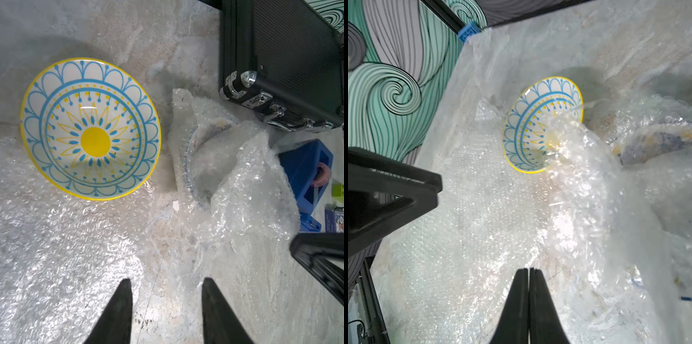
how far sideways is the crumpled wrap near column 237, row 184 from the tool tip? 8.0 centimeters right.
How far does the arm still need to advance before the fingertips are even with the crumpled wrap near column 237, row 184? 12.7 centimeters.
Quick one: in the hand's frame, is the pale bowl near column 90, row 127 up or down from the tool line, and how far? 3.4 centimeters up.
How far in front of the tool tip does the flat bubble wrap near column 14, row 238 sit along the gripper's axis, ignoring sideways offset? 7.7 centimeters.
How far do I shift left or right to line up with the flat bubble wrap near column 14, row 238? 14.7 centimeters left.
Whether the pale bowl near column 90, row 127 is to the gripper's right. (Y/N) N.
